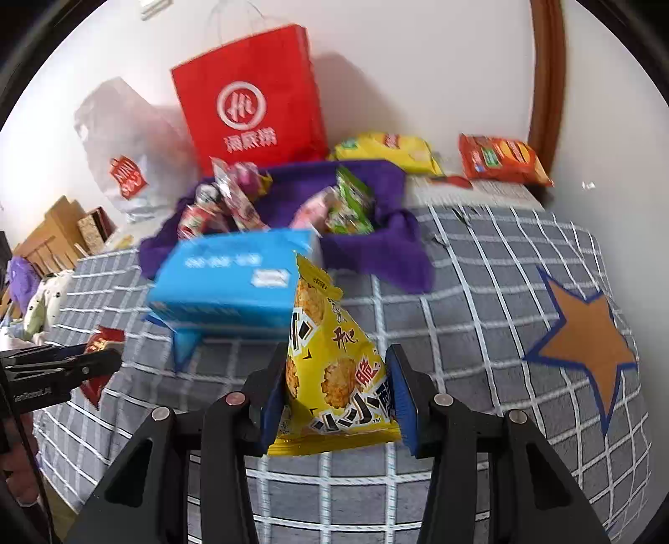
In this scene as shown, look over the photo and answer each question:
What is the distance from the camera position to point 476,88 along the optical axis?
1.132ft

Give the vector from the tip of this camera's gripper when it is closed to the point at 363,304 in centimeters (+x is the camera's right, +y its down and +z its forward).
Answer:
(2.0, -1.9, 10.0)

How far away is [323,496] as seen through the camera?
0.126 metres

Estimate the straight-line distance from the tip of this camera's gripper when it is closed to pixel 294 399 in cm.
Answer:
4.4

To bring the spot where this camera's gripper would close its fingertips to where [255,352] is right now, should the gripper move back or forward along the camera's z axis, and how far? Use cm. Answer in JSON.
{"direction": "forward", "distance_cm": 7.8}

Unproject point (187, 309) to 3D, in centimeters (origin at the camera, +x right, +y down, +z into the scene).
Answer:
(-12.6, 2.0, 18.6)

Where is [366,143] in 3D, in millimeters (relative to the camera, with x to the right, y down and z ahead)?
(46, -238, 389)

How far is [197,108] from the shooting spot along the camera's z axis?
0.306 m

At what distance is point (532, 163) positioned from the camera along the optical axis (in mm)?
348

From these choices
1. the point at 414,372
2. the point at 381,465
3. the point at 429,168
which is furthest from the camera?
the point at 429,168

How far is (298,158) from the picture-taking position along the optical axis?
0.380 meters

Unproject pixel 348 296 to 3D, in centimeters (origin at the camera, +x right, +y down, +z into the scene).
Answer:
(0.8, 1.1, 23.8)

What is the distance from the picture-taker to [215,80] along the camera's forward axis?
0.272 meters

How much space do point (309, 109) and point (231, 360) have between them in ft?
1.140

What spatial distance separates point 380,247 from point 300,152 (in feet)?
0.812

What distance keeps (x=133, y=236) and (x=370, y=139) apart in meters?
0.494

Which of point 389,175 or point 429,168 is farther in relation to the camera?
point 429,168

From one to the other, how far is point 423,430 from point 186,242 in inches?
10.34

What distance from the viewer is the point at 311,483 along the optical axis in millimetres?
131

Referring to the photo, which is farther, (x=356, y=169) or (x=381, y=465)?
(x=356, y=169)

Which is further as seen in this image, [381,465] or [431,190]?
[431,190]

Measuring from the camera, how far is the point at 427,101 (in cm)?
38.4

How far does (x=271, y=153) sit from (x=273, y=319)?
0.317 m

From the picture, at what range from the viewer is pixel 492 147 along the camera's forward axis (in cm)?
37.0

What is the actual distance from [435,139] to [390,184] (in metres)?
0.242

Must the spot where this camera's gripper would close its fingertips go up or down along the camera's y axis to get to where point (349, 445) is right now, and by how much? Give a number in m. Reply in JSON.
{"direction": "down", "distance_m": 0.034}

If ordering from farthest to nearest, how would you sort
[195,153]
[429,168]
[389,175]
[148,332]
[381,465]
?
[195,153] → [429,168] → [389,175] → [148,332] → [381,465]
